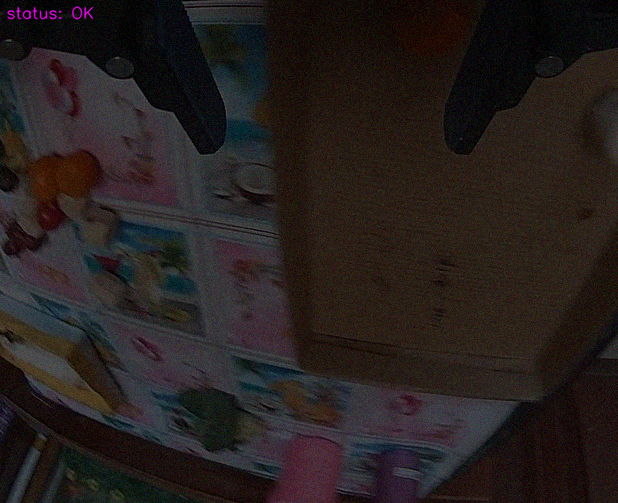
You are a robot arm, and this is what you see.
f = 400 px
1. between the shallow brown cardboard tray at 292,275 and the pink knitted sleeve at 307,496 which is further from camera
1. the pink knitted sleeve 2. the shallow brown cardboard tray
1
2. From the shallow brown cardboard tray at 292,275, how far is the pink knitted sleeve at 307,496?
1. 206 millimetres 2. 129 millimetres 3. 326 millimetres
3
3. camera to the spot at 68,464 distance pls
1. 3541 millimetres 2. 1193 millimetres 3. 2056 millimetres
2
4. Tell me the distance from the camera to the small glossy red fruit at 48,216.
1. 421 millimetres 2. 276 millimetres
2
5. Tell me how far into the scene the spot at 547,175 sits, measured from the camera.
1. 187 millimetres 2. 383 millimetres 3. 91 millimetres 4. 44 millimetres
1
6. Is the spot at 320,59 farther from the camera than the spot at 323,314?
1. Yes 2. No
2
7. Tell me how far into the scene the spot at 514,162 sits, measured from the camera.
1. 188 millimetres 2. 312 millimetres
1
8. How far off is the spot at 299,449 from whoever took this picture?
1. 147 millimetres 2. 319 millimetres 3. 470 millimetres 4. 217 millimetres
3
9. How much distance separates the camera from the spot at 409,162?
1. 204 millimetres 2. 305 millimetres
1
